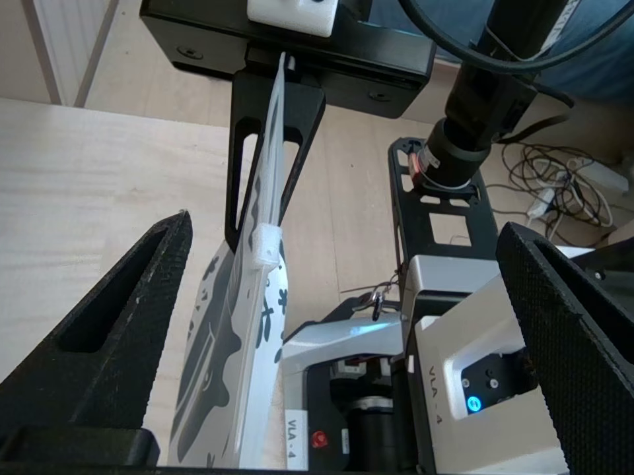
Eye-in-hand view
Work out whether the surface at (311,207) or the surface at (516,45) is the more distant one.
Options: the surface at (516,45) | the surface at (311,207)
the surface at (311,207)
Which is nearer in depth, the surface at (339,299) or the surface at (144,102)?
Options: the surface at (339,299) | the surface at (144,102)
the surface at (339,299)
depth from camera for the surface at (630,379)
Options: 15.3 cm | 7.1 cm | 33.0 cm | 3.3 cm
7.1 cm
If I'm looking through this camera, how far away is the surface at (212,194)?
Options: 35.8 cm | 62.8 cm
35.8 cm
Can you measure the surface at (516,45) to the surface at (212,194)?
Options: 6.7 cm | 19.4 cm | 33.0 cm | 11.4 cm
33.0 cm
